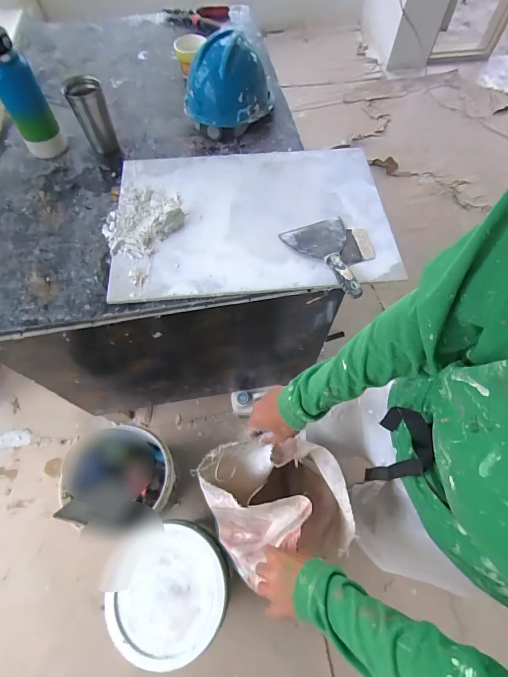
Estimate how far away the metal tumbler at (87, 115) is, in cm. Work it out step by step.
Opposite edges: (75, 76), (114, 154)
True size ≈ 21.2 cm
Size in pixels = √((114 − 75)² + (154 − 76)²) = 87 px
Focal length ≈ 340 px
Depth = focal length × true size / size in pixels = 340 × 21.2 / 87 = 82.9 cm
